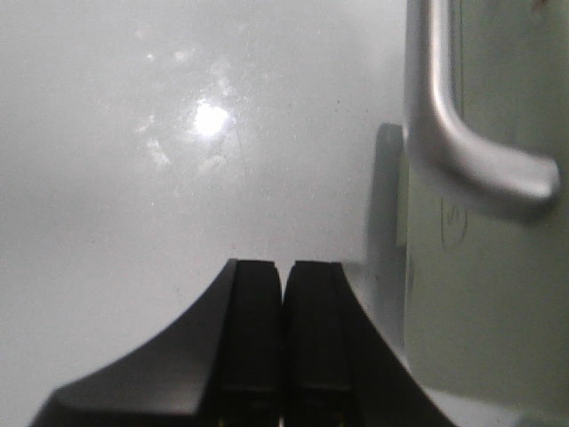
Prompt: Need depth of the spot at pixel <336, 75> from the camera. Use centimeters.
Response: approx. 40.1cm

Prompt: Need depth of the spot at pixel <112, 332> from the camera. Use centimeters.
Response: approx. 29.7cm

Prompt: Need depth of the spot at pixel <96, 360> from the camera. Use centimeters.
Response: approx. 29.0cm

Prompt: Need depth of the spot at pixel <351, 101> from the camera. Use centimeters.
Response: approx. 39.4cm

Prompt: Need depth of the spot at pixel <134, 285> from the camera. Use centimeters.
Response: approx. 31.0cm

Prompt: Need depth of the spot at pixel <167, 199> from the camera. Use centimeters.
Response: approx. 33.5cm

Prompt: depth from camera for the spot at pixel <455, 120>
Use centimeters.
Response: approx. 13.3cm

